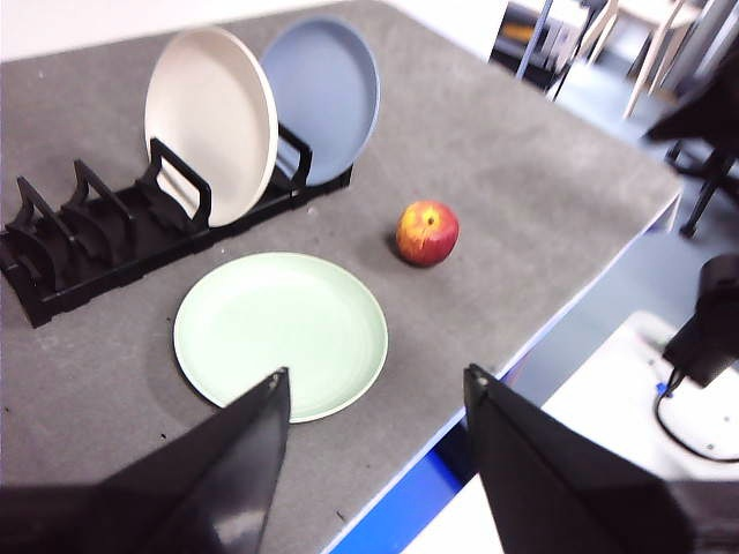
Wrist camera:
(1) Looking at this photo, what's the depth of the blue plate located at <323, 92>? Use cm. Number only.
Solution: 65.9
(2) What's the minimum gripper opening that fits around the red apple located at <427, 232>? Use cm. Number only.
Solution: 7.3
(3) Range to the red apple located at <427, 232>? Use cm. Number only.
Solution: 59.5
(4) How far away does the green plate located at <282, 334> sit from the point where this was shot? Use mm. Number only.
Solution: 522
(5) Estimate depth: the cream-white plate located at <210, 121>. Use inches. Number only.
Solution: 23.1
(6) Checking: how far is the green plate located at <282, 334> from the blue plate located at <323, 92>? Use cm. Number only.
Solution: 32.0
